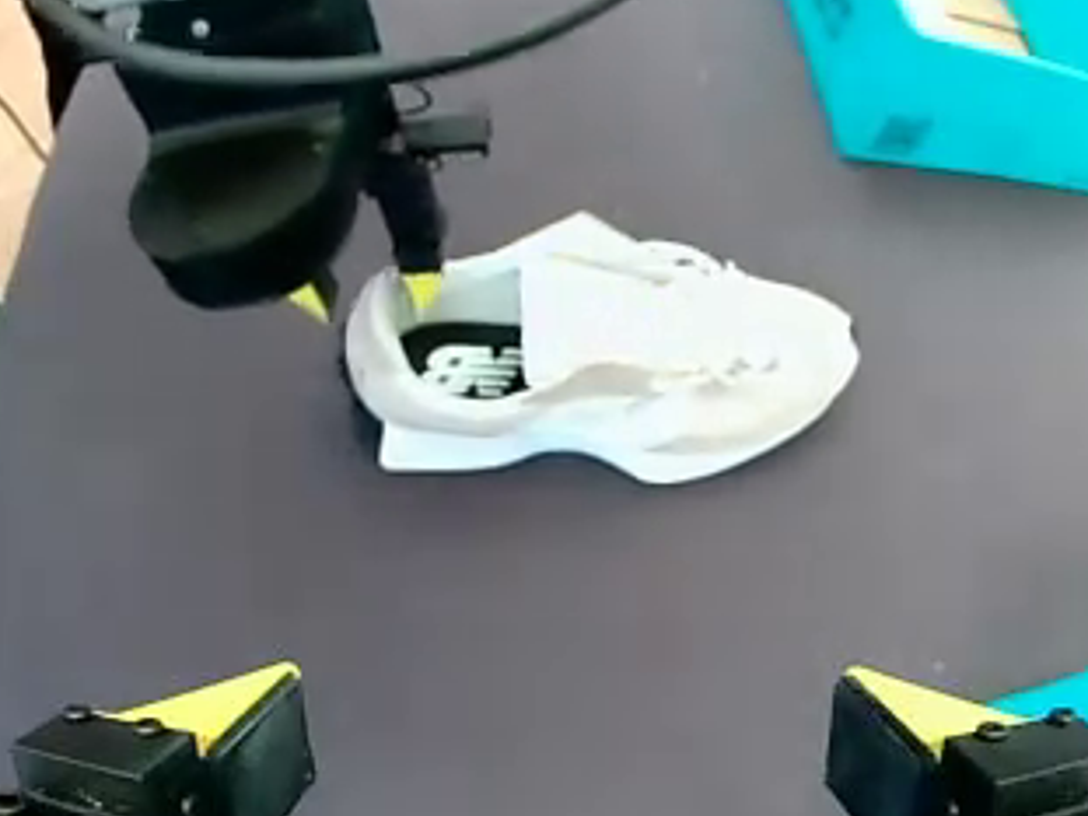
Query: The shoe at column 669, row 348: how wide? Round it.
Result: 12 cm.
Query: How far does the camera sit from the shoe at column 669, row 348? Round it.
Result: 36 cm.
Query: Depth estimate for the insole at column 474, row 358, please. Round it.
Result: 40 cm.
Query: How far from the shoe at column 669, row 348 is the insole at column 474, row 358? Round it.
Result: 11 cm.
